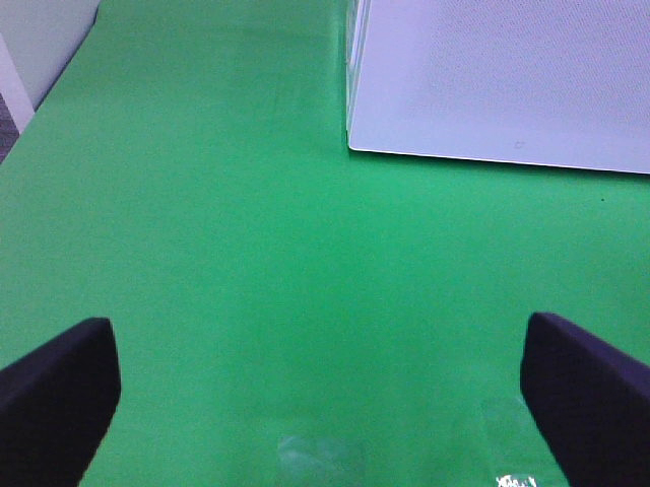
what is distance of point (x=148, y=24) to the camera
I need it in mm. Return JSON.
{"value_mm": 712}
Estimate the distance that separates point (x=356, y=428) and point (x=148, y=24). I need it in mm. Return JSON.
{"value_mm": 615}
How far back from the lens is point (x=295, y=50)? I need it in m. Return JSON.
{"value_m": 0.692}
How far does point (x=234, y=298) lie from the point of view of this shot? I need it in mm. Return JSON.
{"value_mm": 421}
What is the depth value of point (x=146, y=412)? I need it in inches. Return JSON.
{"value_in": 14.0}
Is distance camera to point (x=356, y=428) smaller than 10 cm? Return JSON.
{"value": false}
